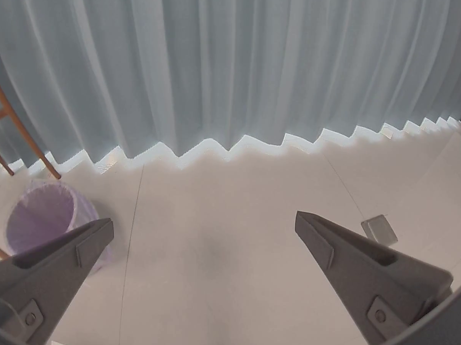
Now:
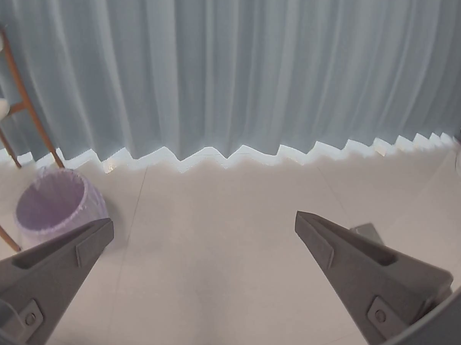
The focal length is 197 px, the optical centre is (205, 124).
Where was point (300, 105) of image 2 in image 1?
[305, 90]
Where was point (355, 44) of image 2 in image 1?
[364, 22]
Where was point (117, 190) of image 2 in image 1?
[113, 193]
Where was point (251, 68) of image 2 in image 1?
[251, 52]
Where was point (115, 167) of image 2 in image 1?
[109, 167]
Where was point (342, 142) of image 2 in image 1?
[350, 128]
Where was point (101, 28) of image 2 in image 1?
[78, 17]
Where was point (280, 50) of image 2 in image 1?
[284, 30]
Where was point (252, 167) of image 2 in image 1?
[256, 158]
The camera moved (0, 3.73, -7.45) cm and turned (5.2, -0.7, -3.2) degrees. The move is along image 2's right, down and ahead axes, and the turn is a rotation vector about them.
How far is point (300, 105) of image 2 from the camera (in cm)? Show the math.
In image 1: (305, 90)
Lens distortion: too large to triangulate
Estimated depth ≈ 77.8 cm
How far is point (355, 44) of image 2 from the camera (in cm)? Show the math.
In image 1: (364, 22)
Lens distortion: too large to triangulate
Estimated depth ≈ 64.0 cm
